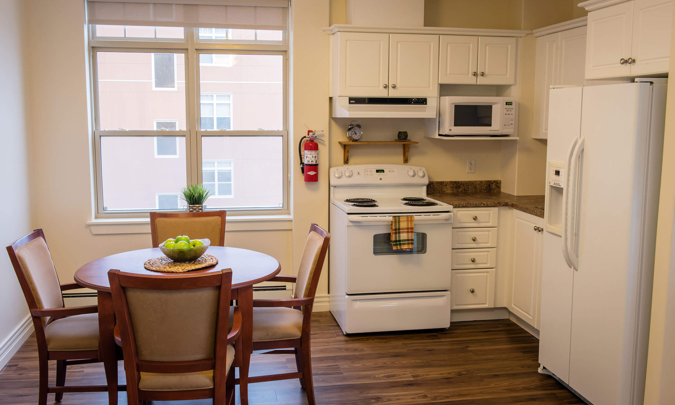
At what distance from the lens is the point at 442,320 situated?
3.75 m

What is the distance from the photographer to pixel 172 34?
3.98m

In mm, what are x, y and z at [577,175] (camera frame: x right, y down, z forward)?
(1180, -132, 2629)

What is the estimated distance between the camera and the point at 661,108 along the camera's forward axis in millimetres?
2318

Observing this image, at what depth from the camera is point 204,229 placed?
11.1 ft

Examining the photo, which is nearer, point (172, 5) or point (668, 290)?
point (668, 290)

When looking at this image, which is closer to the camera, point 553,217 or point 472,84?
point 553,217

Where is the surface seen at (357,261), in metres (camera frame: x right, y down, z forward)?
(0.14, 0.40, 3.61)

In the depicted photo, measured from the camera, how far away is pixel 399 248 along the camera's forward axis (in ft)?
11.7

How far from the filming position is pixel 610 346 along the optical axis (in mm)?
2482

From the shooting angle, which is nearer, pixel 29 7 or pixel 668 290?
pixel 668 290

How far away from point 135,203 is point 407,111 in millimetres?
2172

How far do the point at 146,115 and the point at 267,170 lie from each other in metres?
0.99

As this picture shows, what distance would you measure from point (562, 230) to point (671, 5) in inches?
45.8

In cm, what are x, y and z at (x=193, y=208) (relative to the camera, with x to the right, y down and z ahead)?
(-103, 5, 382)

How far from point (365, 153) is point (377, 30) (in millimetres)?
960

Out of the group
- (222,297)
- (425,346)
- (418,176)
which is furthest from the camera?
(418,176)

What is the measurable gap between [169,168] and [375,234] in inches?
66.5

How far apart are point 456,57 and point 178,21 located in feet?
6.75

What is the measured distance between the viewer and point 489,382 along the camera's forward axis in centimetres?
300

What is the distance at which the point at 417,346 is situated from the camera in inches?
138

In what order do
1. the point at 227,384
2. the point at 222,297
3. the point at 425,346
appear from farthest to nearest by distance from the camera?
the point at 425,346 → the point at 227,384 → the point at 222,297

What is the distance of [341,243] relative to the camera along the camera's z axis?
12.3ft
